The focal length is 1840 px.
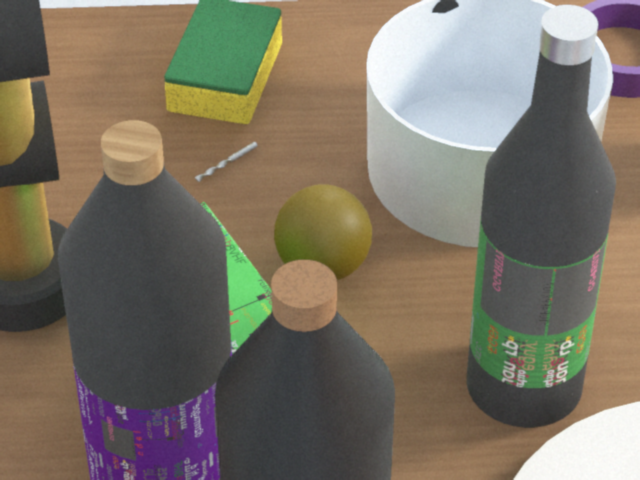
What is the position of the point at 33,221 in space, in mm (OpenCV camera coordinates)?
(-185, -12, 1187)

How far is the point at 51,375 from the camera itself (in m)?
1.21

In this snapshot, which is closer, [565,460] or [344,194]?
[565,460]

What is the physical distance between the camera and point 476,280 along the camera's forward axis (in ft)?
3.69

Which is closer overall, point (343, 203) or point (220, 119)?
point (343, 203)

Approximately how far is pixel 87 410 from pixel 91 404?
0.037 feet

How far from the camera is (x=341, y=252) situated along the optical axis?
1.22 m

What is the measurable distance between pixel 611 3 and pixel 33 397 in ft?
1.83

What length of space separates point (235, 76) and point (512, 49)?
0.676ft

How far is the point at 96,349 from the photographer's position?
0.96 m

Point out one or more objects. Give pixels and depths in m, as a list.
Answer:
- pot [454,98]: 1.389 m
- bottle [146,316]: 0.933 m

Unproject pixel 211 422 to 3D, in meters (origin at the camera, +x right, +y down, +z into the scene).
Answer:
(-0.060, 0.101, 1.019)

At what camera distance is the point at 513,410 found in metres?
1.17

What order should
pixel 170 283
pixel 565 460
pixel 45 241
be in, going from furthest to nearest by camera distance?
pixel 45 241 > pixel 565 460 > pixel 170 283

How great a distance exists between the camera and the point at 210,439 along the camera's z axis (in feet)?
3.37

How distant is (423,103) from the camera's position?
1385mm

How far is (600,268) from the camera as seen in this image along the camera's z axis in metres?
1.10

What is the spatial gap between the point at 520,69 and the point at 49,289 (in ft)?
1.31
